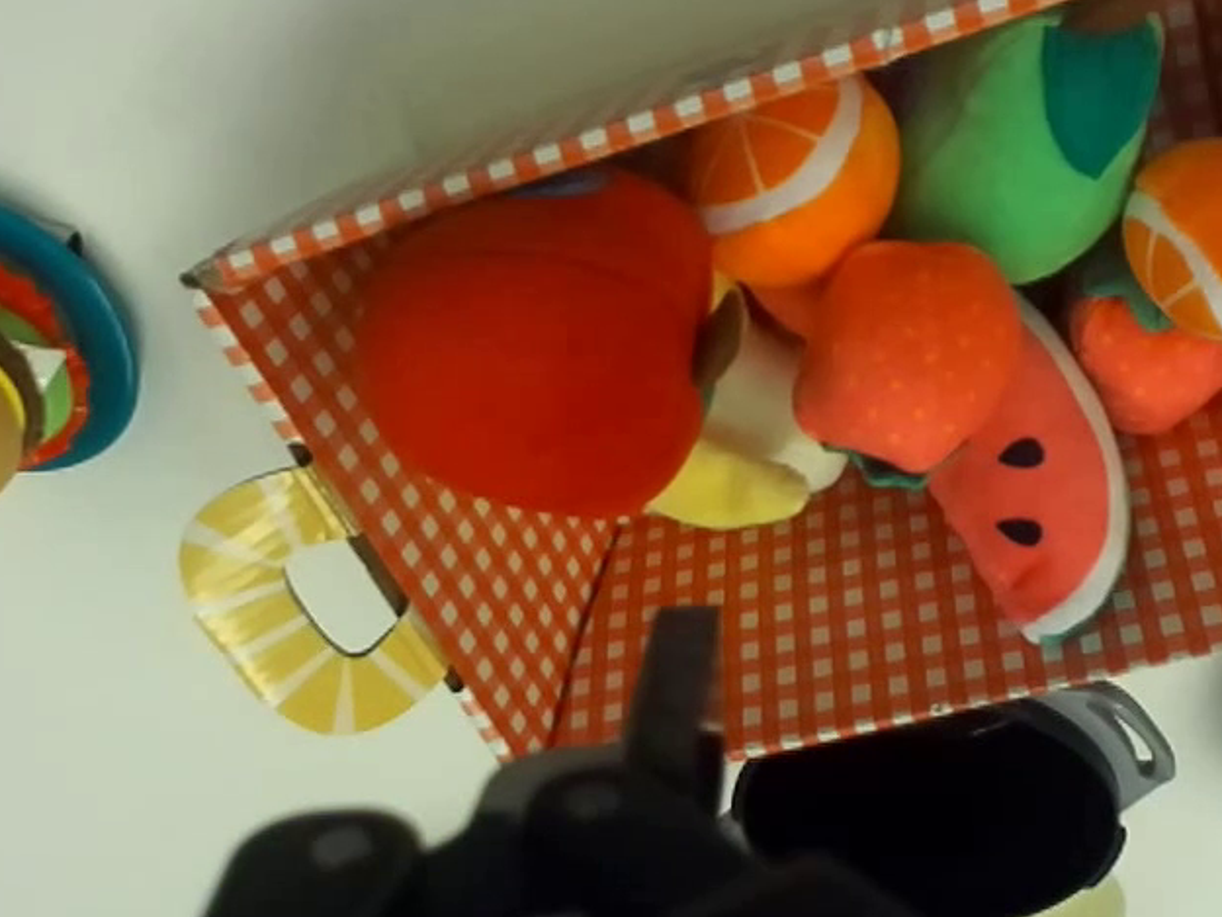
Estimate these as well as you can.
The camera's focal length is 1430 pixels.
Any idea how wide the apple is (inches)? 2.9 inches.
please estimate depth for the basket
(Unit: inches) 17.0 inches.
